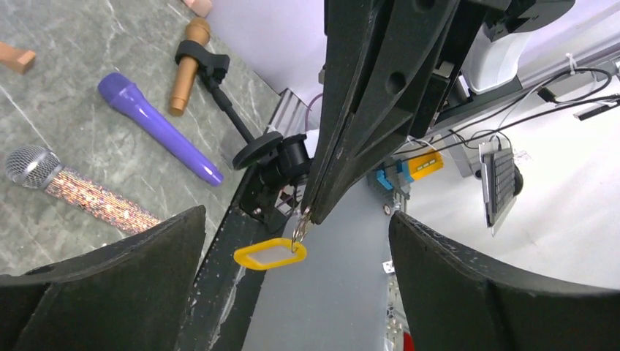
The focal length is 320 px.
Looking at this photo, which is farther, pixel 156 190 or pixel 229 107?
pixel 229 107

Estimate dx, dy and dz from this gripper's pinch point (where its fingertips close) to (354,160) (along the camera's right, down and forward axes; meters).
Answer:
(0.029, -0.026, 0.010)

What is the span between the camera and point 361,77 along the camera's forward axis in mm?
143

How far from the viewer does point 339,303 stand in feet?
2.287

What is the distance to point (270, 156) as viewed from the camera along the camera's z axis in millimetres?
655

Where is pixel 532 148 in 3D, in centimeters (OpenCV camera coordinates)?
(72.6, -9.6, 101.5)

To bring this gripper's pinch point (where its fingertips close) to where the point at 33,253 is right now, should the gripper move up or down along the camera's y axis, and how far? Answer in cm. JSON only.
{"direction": "down", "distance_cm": 7.1}

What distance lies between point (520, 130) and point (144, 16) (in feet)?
3.467

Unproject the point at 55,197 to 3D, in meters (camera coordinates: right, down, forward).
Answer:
(-0.323, 0.026, 0.397)

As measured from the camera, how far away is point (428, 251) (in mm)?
99

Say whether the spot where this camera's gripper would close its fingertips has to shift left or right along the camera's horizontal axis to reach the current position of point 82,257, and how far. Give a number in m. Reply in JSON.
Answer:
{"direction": "left", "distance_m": 0.057}

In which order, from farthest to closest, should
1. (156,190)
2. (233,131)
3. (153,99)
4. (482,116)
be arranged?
(482,116) → (233,131) → (153,99) → (156,190)

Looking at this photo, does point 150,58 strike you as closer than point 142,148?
No

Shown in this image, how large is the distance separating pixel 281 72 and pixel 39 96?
0.509 metres

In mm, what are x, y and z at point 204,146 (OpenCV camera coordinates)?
(-196, -58, 588)

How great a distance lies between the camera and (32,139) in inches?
15.82

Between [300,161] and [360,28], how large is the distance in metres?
0.428

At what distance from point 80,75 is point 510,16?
0.550 metres

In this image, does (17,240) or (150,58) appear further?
(150,58)

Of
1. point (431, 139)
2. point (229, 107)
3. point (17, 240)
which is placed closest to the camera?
point (17, 240)

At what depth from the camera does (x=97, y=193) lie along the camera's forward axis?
0.396 metres

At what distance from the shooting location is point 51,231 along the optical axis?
1.256 ft

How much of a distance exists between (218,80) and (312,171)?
1.772 ft

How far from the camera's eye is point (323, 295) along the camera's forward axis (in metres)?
0.670

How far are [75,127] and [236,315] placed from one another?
0.370 metres

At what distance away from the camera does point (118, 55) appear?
1.735ft

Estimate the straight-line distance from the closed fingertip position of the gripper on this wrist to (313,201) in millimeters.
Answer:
18
